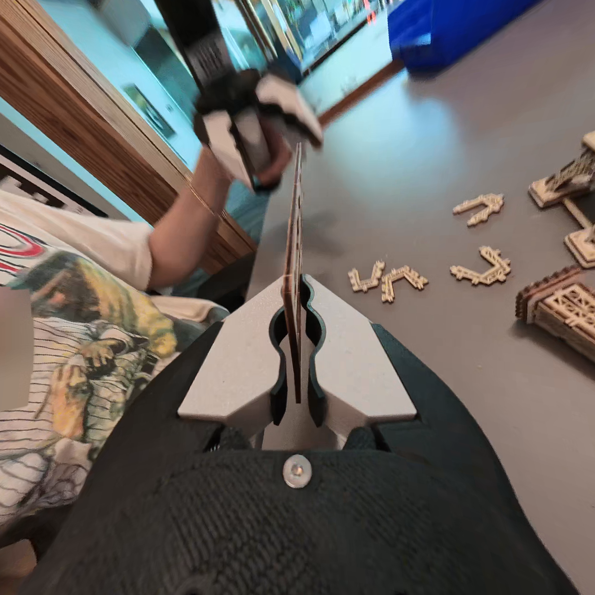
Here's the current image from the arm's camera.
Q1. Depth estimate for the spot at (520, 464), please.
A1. 10.8 cm.

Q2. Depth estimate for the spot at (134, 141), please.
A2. 71.2 cm.

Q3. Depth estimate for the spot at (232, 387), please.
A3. 7.0 cm.

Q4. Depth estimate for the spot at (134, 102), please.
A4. 363.6 cm.

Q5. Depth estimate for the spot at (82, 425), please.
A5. 22.4 cm.

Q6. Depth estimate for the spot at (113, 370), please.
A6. 26.0 cm.

